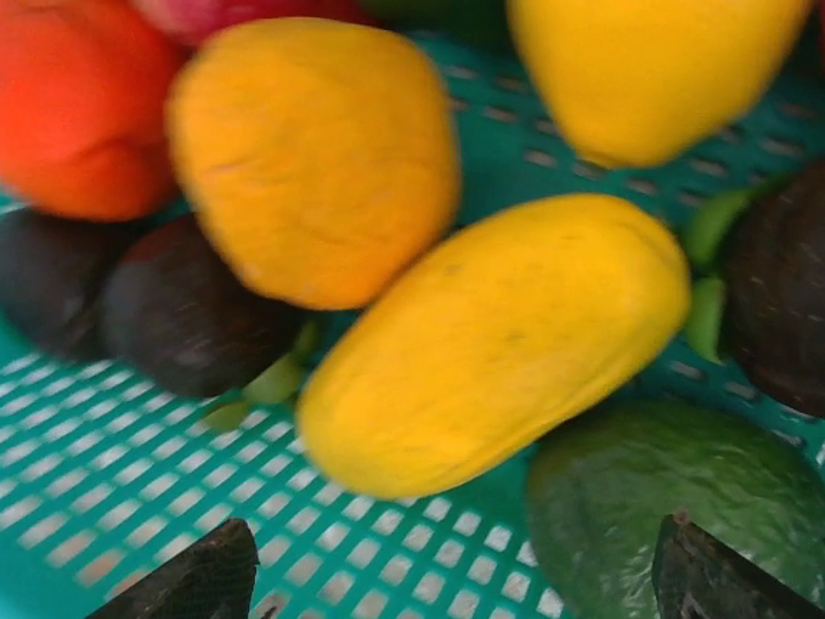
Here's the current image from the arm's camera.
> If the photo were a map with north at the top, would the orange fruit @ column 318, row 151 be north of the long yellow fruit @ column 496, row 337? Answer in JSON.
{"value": "yes"}
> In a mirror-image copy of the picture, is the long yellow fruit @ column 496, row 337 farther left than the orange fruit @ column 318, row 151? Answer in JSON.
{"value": "yes"}
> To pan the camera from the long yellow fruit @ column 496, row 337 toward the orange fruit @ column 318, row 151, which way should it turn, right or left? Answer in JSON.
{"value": "left"}
